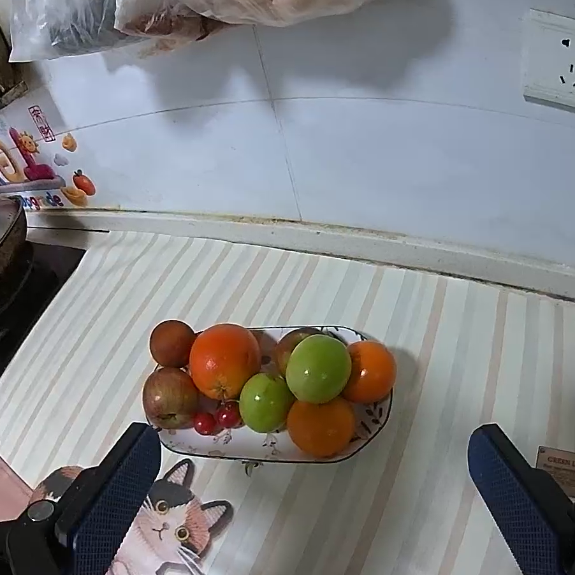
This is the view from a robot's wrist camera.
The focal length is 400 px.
Q1. Would the orange near (x=320, y=429) be too wide for fingers opened to 11 centimeters?
A1. no

Q2. Which way along the image's horizontal axis does the orange near (x=320, y=429) need to go to meet the brown fruit near (x=172, y=340)? Reply with left or right.
A2. left

Q3. The orange near (x=320, y=429) remains still. In the picture, must the brown fruit near (x=172, y=340) travel down or up to get to it?
A3. down

